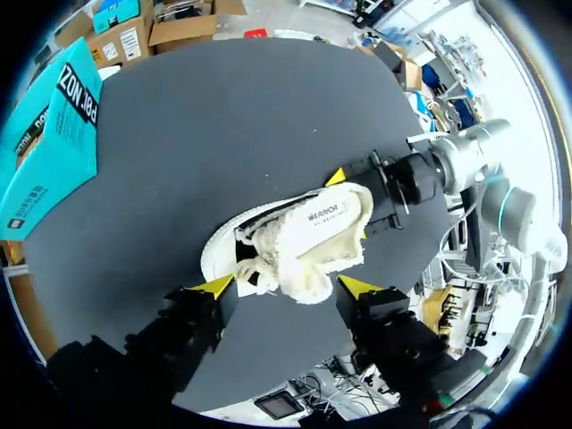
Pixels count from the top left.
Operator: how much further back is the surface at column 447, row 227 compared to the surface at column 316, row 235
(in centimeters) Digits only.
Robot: 20.3
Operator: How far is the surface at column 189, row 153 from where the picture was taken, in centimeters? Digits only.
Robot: 23.5
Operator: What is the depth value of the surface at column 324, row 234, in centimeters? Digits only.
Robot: 27.1
